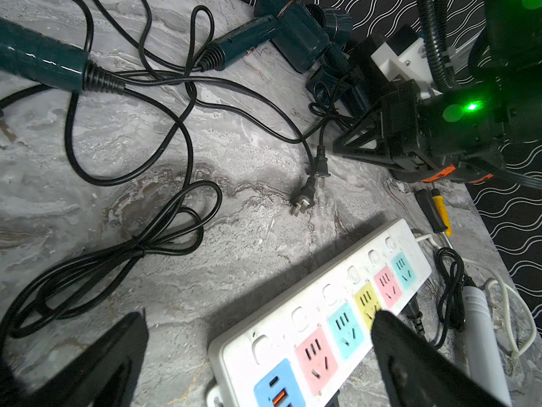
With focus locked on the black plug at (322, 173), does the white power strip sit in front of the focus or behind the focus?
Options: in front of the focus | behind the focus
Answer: in front of the focus
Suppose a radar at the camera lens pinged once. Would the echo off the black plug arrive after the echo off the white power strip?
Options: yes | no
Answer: yes
